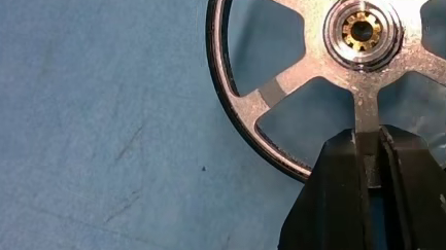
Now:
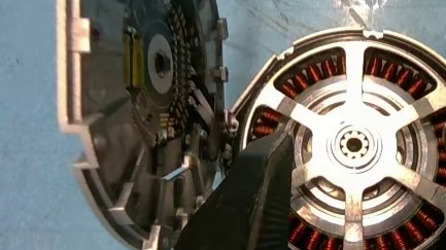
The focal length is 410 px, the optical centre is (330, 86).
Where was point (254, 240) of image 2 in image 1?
on the gripper
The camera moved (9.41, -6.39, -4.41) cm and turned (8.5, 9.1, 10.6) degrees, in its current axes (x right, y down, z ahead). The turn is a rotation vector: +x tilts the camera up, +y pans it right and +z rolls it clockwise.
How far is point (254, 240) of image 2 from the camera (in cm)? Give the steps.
Match in image 1: it moves with the camera, so can't triangulate
Depth by eye ≈ 6.6 cm
